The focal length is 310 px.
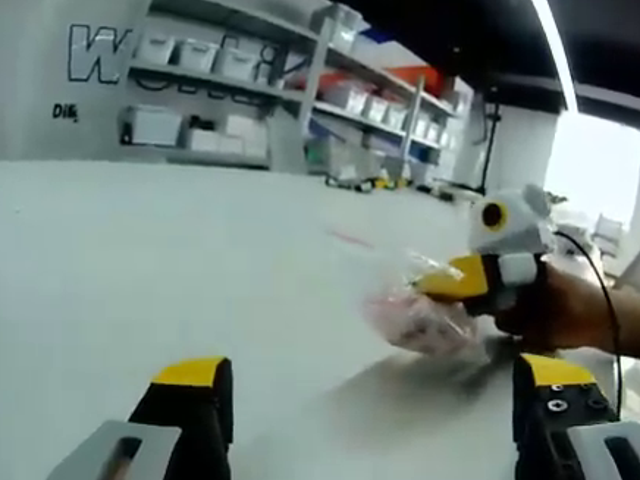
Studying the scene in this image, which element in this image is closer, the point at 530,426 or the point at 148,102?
the point at 530,426

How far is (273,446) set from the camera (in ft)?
0.429

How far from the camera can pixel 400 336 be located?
6.73 inches

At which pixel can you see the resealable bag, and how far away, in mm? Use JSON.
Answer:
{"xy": [411, 311], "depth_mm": 167}

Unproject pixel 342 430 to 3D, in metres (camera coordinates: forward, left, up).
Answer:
(0.148, -0.008, -0.105)

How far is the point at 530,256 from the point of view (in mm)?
192

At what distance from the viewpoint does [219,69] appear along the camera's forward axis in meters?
1.982

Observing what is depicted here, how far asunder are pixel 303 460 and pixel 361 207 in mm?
725

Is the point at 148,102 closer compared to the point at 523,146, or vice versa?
the point at 148,102

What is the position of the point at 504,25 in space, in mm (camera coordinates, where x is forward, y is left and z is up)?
(2548, -2067, 2565)

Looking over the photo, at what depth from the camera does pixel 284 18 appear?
2.488 metres

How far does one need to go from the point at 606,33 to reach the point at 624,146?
2465mm

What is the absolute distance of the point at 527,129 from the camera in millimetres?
4239

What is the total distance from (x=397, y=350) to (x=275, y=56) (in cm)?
308.2

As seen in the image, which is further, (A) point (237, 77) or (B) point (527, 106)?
(B) point (527, 106)

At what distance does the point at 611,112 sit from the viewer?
3054 millimetres

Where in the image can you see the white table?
[74,270]

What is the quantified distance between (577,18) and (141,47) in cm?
401.6

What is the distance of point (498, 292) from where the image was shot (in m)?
0.191
